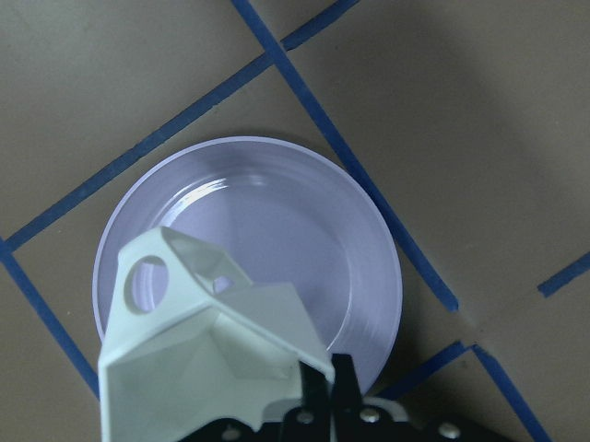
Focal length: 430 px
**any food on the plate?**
No, none visible.

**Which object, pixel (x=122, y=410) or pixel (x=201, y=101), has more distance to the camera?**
Pixel (x=201, y=101).

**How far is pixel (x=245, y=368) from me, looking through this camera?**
20.2 cm.

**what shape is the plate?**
Round.

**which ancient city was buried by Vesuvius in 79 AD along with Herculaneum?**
Pompeii was buried along with Herculaneum.

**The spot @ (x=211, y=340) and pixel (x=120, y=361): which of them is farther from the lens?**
The spot @ (x=211, y=340).

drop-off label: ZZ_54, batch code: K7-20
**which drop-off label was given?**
The drop-off label is ZZ_54.

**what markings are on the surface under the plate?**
There are blue tape-like lines, some of them crossing, on a brownish surface.

